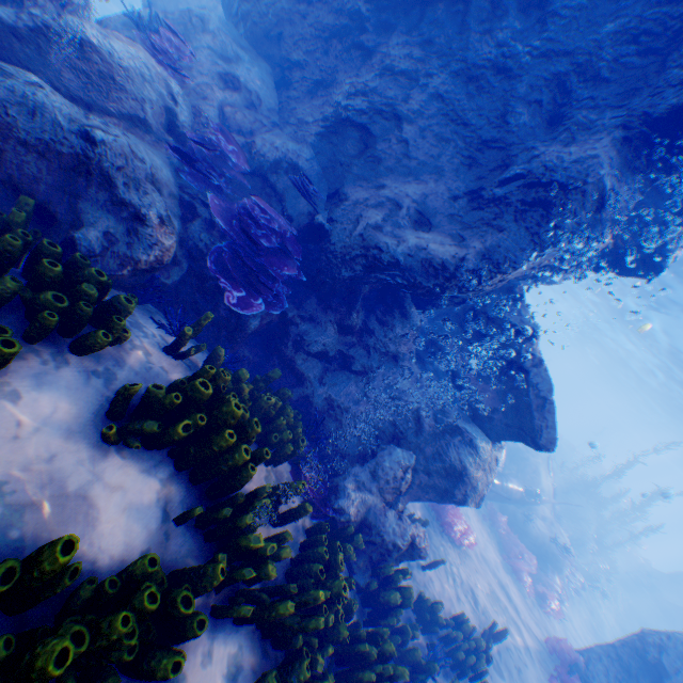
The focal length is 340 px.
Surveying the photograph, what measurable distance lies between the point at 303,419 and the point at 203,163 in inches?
198

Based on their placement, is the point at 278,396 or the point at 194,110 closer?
the point at 278,396

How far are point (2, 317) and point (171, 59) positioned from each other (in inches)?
286

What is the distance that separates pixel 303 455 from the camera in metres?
5.68

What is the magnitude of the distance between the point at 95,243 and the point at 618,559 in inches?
1640

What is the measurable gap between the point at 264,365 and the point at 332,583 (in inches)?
152

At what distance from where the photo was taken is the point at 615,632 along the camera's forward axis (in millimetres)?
19344

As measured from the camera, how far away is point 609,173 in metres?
5.29

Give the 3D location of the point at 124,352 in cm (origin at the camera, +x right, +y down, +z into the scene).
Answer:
(-231, 12, 362)

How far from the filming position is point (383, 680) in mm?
4125

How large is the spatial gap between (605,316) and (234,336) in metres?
34.6

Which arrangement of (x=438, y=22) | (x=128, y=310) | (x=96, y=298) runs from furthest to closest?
(x=438, y=22) → (x=128, y=310) → (x=96, y=298)

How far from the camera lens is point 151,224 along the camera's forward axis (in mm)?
4340

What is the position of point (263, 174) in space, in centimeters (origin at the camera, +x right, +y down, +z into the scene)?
(-168, -357, 731)

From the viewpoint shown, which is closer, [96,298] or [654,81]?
[96,298]

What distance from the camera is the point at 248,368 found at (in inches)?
258

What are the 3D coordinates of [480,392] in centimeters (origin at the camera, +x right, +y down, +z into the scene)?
(294, 107, 721)

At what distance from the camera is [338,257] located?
6.00m

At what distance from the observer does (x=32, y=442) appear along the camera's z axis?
2.54m

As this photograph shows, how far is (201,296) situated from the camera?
5695 millimetres

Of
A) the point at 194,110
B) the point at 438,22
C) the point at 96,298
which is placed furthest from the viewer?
the point at 194,110

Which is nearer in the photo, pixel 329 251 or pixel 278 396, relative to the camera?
pixel 278 396

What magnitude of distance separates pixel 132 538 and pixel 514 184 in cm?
688
